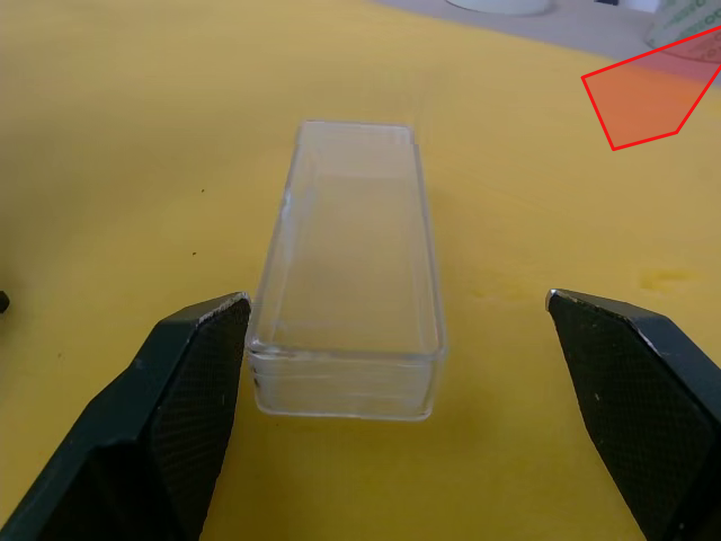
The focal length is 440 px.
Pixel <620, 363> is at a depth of 7.4 cm.
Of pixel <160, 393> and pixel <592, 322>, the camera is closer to pixel <160, 393>.
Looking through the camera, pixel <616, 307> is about 8.3 cm away.
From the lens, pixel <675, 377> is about 6.2 cm away.
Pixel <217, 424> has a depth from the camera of 7.7 cm.
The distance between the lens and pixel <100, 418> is 5.8 cm.
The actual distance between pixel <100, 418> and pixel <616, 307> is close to 8.7 cm.
